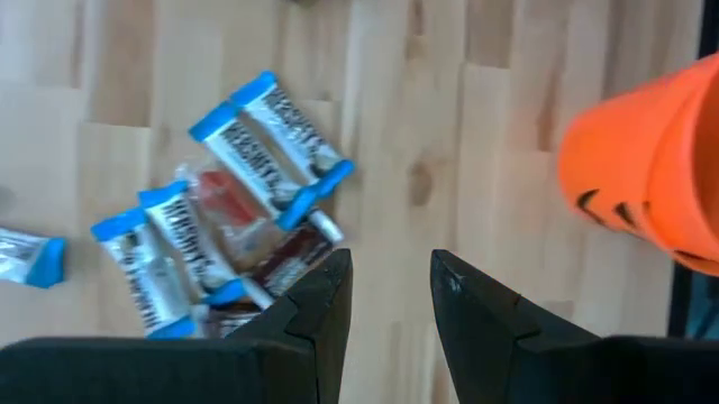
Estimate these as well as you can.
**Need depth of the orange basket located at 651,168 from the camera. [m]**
That's 0.207 metres.

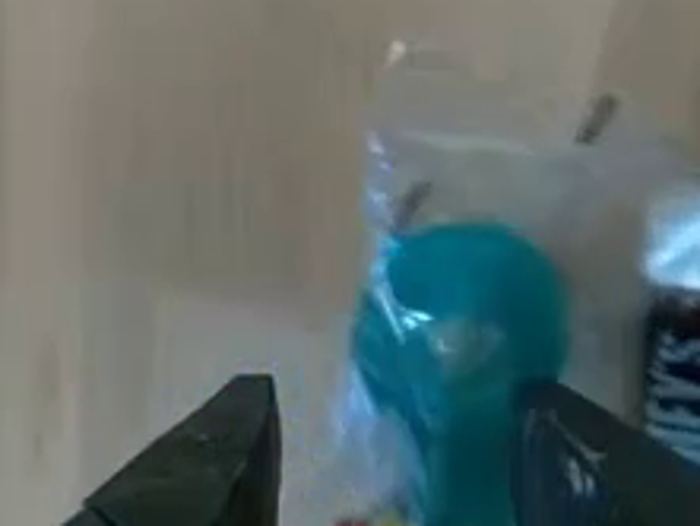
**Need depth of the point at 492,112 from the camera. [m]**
That's 0.115 metres.

